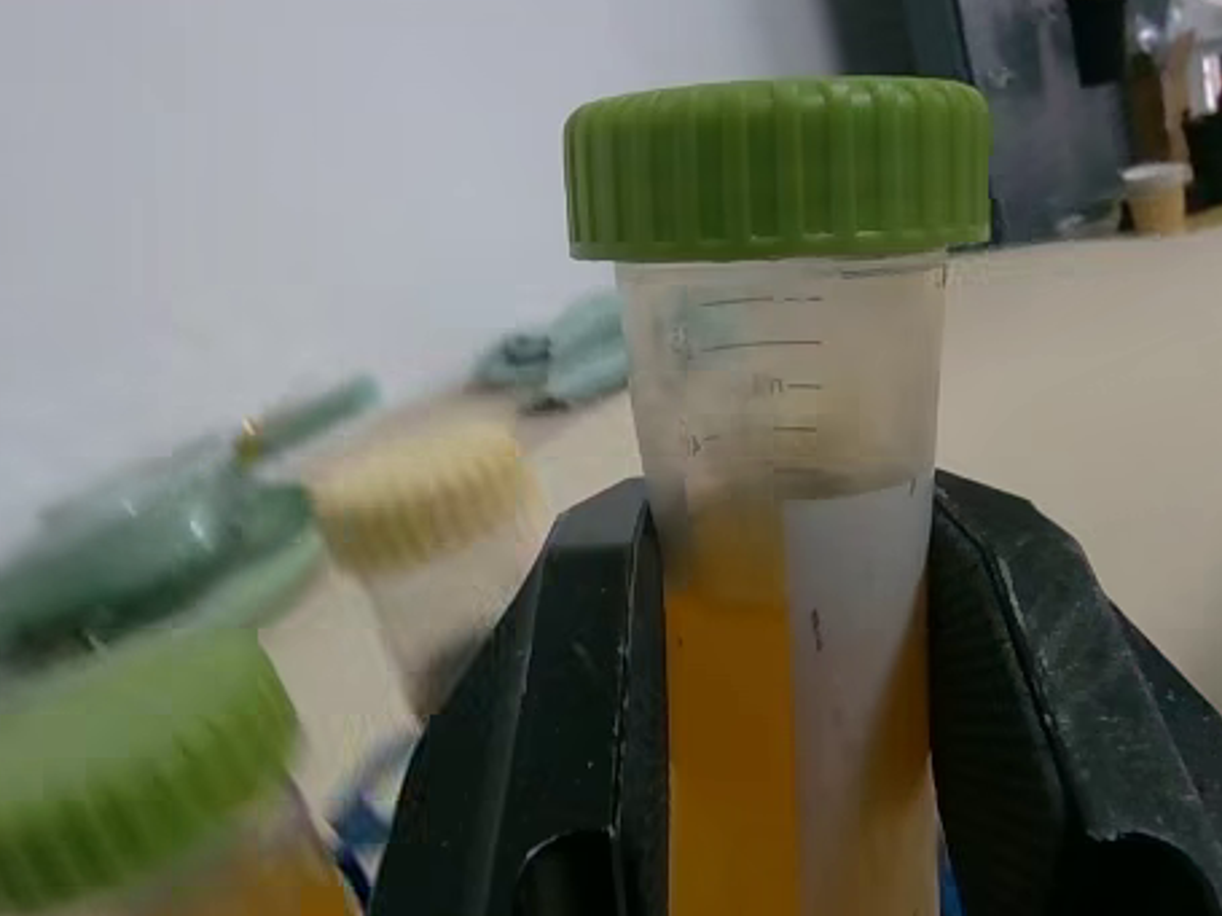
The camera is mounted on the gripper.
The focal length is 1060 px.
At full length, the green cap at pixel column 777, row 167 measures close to 3.1 centimetres.
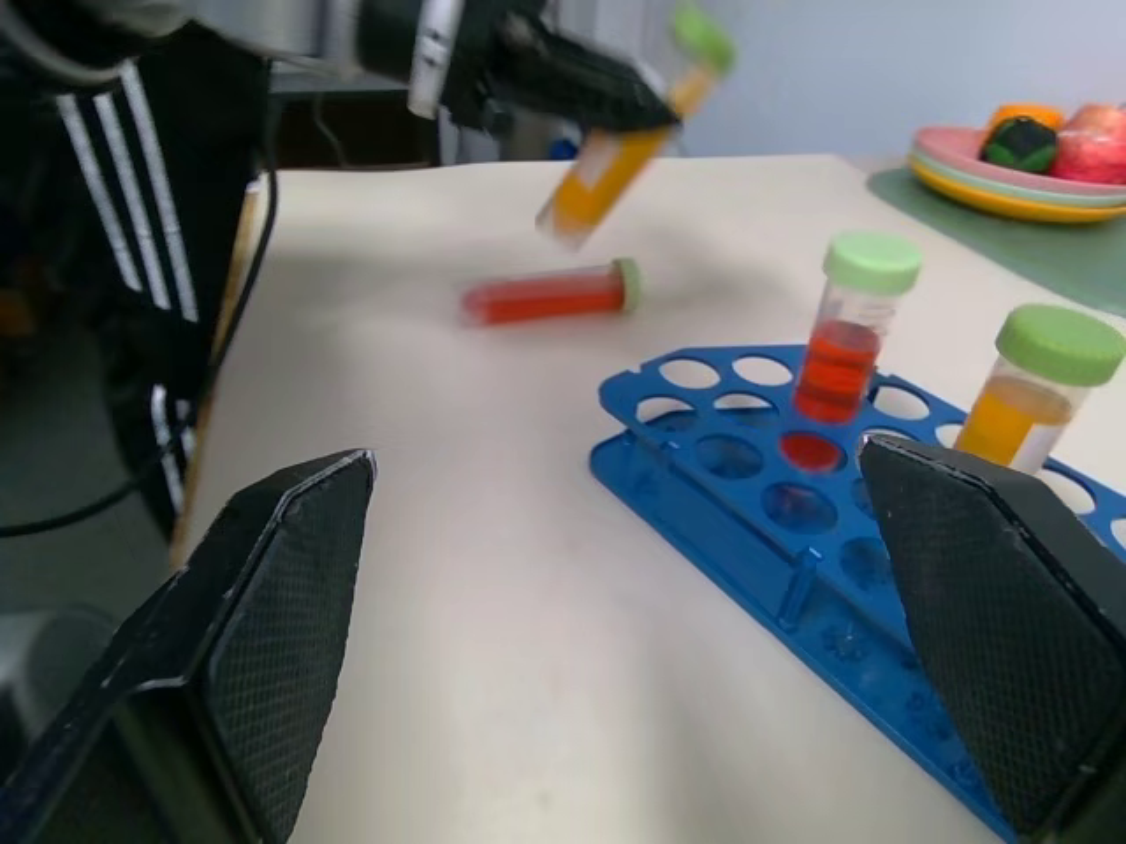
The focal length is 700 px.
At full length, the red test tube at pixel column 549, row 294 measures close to 10.6 centimetres.
